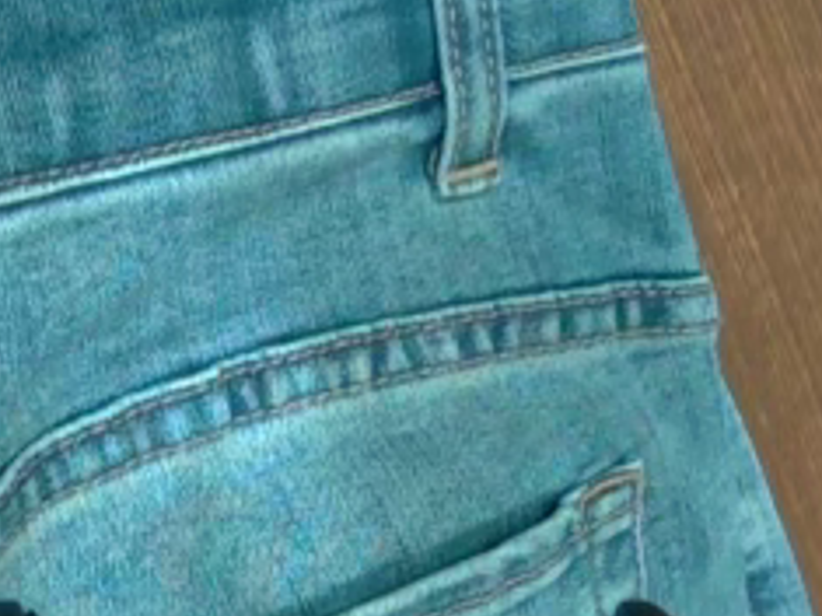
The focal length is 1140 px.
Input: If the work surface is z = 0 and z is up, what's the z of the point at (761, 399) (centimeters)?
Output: Around 0.0cm
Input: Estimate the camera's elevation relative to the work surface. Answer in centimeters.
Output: Around 18.7cm
